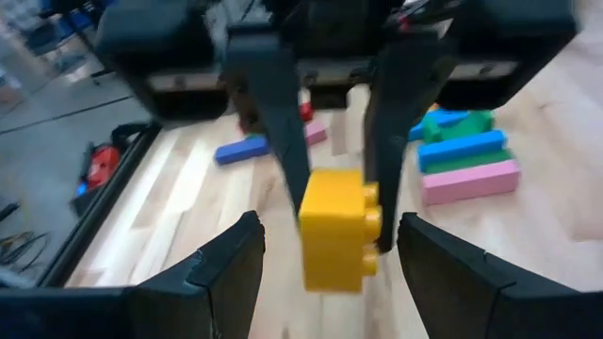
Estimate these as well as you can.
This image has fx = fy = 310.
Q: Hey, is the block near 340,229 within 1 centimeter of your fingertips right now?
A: no
